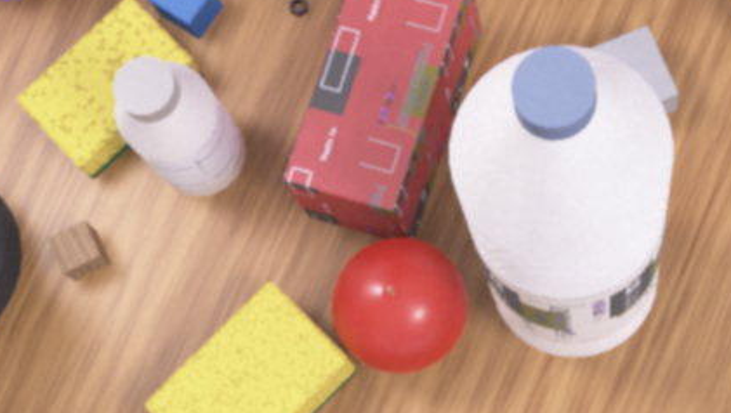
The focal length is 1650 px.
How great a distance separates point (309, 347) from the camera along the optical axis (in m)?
0.840

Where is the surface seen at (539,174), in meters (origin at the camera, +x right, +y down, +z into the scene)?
(0.064, -0.012, 0.604)

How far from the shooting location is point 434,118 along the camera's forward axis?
0.848m

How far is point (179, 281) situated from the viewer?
901 millimetres

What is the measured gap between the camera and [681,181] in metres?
0.874

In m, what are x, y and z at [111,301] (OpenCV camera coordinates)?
(-0.138, 0.052, 0.903)

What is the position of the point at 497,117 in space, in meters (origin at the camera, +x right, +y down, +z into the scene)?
(0.049, -0.033, 0.612)

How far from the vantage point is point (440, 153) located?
2.917 ft

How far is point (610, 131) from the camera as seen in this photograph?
601 mm

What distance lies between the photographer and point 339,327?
833 millimetres

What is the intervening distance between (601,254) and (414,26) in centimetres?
23.5

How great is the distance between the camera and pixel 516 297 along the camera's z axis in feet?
2.439

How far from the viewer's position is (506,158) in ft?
2.001
